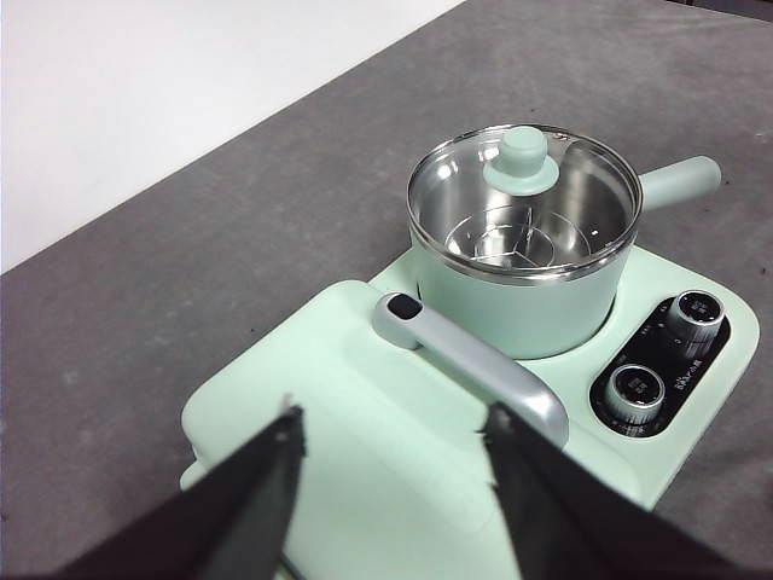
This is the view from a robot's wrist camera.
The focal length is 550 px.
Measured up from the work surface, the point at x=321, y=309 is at 8.8 centimeters.
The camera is 39.3 centimeters above the work surface.
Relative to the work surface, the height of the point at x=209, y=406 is 8.9 centimeters.
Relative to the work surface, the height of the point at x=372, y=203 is 0.0 centimeters.
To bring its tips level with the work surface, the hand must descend 28.1 centimeters.
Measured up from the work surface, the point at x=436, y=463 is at 8.9 centimeters.
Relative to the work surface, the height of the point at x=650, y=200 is 10.7 centimeters.
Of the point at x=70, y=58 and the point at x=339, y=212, the point at x=339, y=212 is lower.
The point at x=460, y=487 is 8.9 centimeters above the work surface.
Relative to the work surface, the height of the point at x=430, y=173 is 14.5 centimeters.
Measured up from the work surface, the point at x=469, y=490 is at 8.9 centimeters.
